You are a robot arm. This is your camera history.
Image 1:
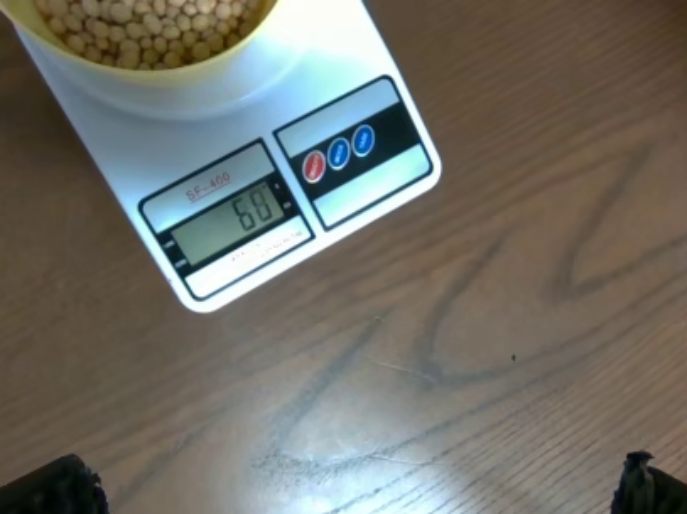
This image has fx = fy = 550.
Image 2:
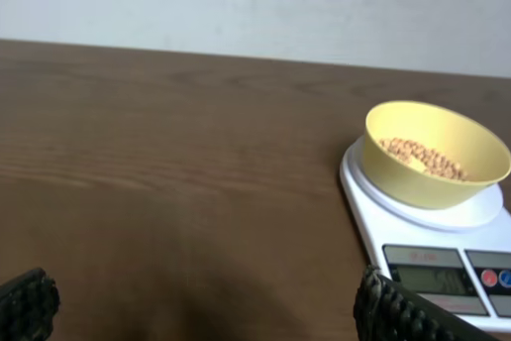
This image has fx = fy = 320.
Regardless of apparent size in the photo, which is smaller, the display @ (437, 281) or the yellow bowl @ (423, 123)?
the display
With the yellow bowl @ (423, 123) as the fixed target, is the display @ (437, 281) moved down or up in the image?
up
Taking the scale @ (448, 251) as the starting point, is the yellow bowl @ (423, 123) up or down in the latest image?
up
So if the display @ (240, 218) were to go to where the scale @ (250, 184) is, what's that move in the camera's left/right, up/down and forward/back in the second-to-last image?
right: 0.5 centimeters / up: 1.6 centimeters / back: 0.2 centimeters
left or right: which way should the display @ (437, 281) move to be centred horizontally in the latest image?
left
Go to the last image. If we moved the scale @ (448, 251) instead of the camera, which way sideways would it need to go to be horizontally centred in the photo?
left
